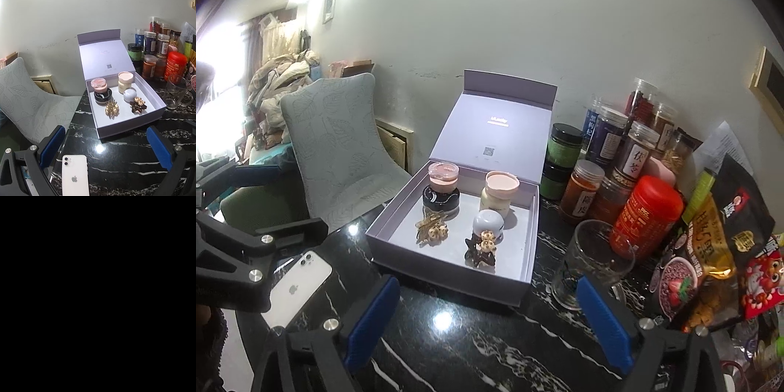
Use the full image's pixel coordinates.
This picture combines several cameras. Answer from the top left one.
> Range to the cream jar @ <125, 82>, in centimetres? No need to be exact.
~37 cm.
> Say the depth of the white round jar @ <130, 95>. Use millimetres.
~356 mm.
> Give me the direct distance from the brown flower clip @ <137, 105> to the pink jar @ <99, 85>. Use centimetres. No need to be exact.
~15 cm.
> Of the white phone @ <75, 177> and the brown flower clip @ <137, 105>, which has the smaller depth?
The white phone.
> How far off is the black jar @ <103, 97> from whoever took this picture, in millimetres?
~363 mm.
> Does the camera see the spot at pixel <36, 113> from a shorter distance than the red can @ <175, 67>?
Nope.
